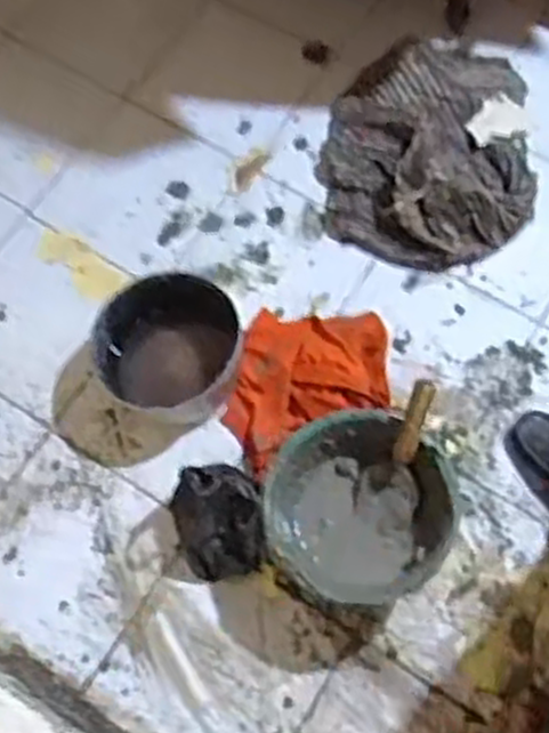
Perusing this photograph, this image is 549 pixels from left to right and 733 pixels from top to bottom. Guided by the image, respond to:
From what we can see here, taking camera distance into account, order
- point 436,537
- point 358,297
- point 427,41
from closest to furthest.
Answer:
1. point 436,537
2. point 358,297
3. point 427,41

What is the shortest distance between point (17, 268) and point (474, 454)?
87.0cm

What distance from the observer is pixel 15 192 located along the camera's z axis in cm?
178.4

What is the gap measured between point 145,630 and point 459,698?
0.484m

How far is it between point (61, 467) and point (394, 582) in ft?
1.928

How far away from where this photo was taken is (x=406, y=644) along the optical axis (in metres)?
1.378

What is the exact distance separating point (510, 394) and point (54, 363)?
783mm

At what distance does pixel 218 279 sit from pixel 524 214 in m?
0.553

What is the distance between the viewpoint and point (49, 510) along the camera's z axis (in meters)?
1.495

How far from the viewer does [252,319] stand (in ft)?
5.052

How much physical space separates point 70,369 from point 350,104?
2.369 ft

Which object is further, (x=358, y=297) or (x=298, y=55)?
(x=298, y=55)

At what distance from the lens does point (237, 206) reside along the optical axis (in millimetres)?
1670

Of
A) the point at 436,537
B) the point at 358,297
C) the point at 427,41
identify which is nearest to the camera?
the point at 436,537

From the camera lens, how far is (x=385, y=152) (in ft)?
5.378

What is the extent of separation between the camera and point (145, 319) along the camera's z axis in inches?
57.69

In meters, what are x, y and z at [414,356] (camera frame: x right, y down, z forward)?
(0.243, -0.018, 1.562)

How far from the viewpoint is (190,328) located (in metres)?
1.507

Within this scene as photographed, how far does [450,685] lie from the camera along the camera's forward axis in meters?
1.348

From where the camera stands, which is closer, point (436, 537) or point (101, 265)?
point (436, 537)

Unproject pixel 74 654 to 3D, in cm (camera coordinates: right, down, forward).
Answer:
(-30.6, 44.2, 142.8)

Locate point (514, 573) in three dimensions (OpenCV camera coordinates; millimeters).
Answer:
(366, 315, 1387)
